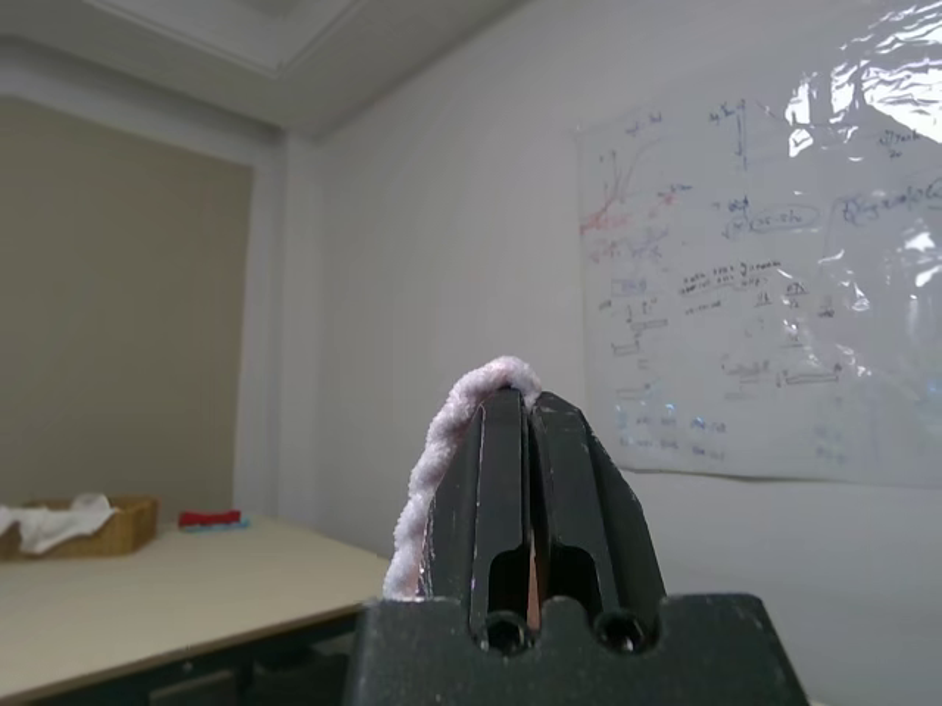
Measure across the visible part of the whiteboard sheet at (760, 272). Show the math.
Real size ≈ 88.9 cm
Edges: (760, 56), (760, 475)
Size in the image = 475 - 56 = 419 px
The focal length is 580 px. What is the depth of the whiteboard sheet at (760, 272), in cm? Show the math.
Distance from the camera = focal length × real size / size in the image = 580 × 88.9 / 419 = 123.1 cm
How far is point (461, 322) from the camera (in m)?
1.85
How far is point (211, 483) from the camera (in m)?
2.23
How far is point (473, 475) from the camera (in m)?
0.10
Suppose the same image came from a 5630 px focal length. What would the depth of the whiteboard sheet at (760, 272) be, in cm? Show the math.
Distance from the camera = focal length × real size / size in the image = 5630 × 88.9 / 419 = 1194.5 cm
